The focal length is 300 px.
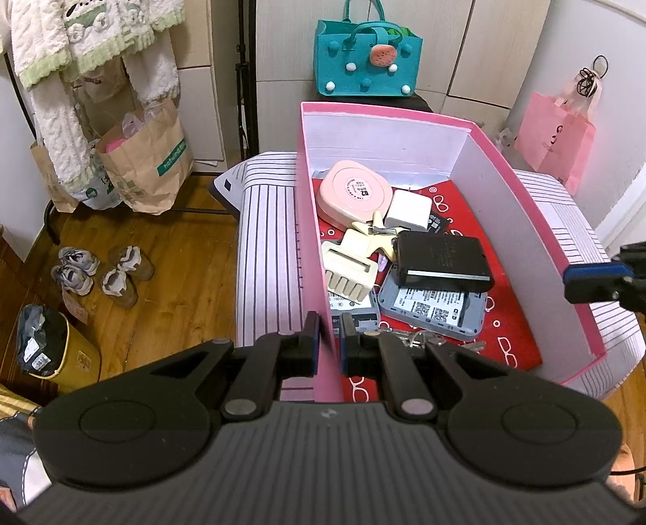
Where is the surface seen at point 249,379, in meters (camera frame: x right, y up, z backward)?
(-0.019, -0.032, -0.068)

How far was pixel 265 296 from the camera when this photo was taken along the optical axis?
259 mm

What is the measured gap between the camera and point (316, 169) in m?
0.34

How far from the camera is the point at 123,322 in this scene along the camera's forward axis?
33.81 inches

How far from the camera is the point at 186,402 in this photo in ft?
0.19

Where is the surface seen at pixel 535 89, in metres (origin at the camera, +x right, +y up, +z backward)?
(0.851, 0.656, -0.878)

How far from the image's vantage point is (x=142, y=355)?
2.632ft

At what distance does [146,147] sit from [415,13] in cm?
97.0

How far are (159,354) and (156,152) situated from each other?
657mm

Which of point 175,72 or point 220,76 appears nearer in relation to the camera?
point 175,72

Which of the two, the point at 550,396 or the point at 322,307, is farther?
the point at 322,307

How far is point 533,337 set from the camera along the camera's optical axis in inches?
8.79

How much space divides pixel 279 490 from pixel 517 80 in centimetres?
139.9

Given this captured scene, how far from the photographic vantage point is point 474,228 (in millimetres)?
311

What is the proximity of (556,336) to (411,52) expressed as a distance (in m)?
0.81

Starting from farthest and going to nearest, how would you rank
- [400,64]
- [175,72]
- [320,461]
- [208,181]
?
[208,181]
[175,72]
[400,64]
[320,461]

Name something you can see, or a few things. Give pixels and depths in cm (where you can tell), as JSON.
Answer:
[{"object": "striped cushion", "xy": [266, 258], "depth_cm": 28.3}, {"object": "keys", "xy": [420, 337]}]

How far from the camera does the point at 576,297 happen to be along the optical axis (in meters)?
0.14
